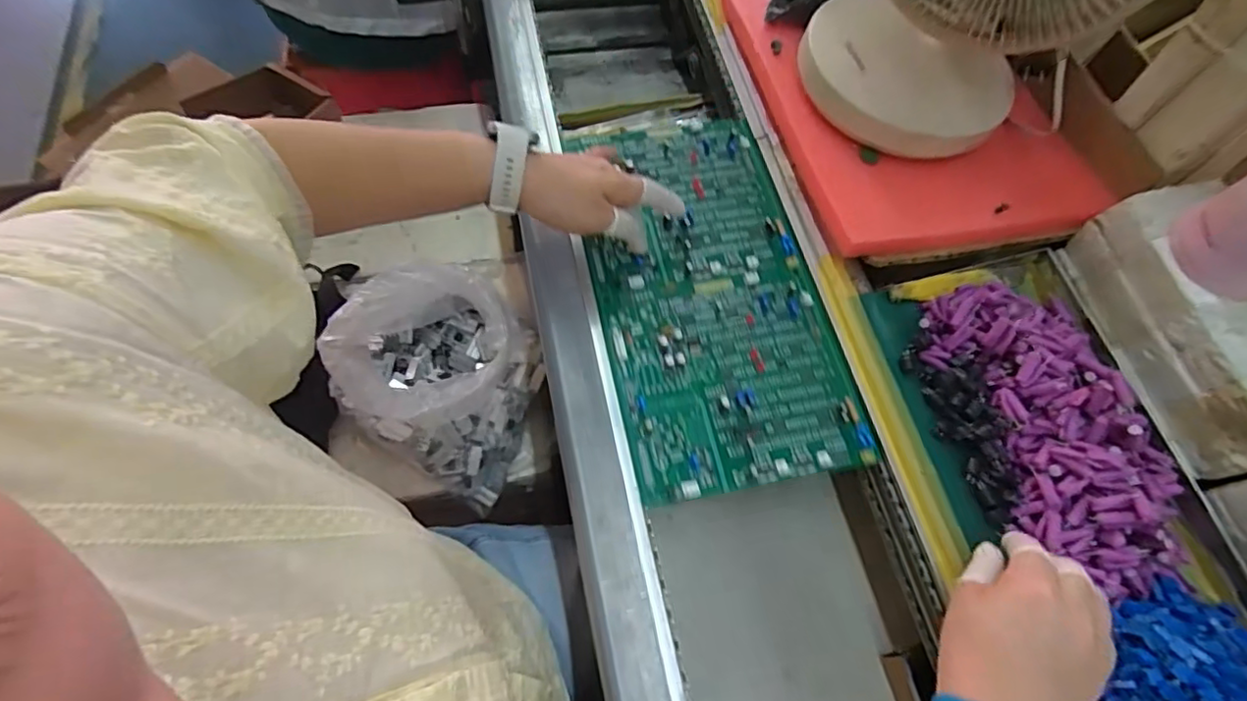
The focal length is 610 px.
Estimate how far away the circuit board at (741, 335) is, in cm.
51.9
